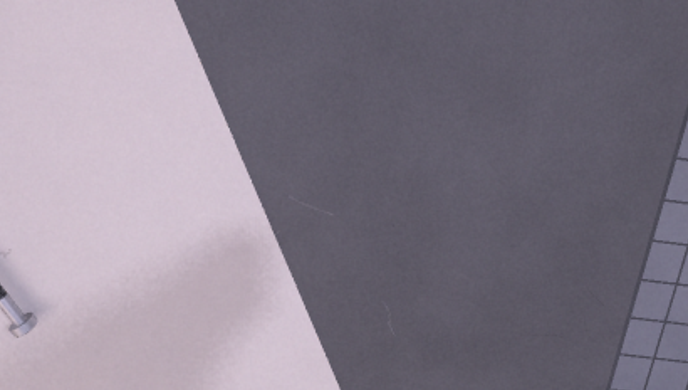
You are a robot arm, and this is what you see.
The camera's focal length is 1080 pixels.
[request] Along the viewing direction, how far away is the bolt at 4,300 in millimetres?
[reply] Relative to the camera, the bolt at 4,300 sits at a depth of 288 millimeters.
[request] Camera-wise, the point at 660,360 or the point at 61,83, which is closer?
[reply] Of the point at 660,360 and the point at 61,83, the lower depth value goes to the point at 61,83.
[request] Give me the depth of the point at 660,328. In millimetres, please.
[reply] Measured from the camera, the point at 660,328 is 1300 millimeters away.
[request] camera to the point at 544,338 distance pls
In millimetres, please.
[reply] Along the camera's viewing axis, the point at 544,338 is 301 millimeters out.
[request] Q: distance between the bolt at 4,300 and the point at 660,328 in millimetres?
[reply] The distance separating the bolt at 4,300 and the point at 660,328 is roughly 1126 millimeters.
